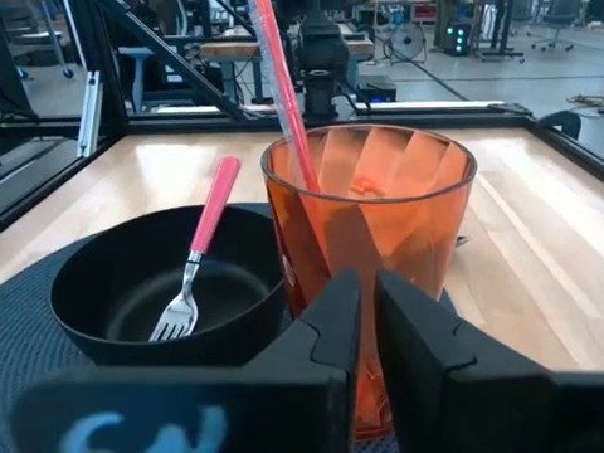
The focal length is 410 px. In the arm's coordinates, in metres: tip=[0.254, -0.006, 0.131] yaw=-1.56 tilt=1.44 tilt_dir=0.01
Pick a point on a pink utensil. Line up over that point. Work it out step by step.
Pink utensil: pixel (178, 321)
Spot straight below the gripper: below the picture
Gap right in the picture ~ -0.122 m
Gap up in the picture ~ 0.147 m
Picture right, in the arm's axes = (cos(yaw), sin(yaw)) = (cos(-1.56), sin(-1.56)) = (0.011, -1.000)
Picture up, in the arm's axes = (-sin(yaw), cos(yaw)) = (1.000, 0.011)
Move = gap right * picture right + gap up * picture up = -0.122 * (0.011, -1.000) + 0.147 * (1.000, 0.011) = (0.146, 0.124) m
New position = tip + move = (0.254, -0.006) + (0.146, 0.124) = (0.400, 0.118) m
Distance to move = sqrt(0.146**2 + 0.124**2) = 0.192 m
Lined up already (within 0.02 m)? 0.192 >= 0.02, so no
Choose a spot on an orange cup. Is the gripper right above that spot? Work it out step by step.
Orange cup: pixel (379, 222)
Spot straight below the gripper: below the picture
Gap right in the picture ~ 0.007 m
Gap up in the picture ~ 0.032 m
Picture right, in the arm's axes = (cos(yaw), sin(yaw)) = (cos(-1.56), sin(-1.56)) = (0.011, -1.000)
Picture up, in the arm's axes = (-sin(yaw), cos(yaw)) = (1.000, 0.011)
Move = gap right * picture right + gap up * picture up = 0.007 * (0.011, -1.000) + 0.032 * (1.000, 0.011) = (0.032, -0.007) m
New position = tip + move = (0.254, -0.006) + (0.032, -0.007) = (0.286, -0.013) m
Distance to move = sqrt(0.032**2 + (-0.007)**2) = 0.033 m
Lined up (within 0.02 m)? 0.033 >= 0.02, so no
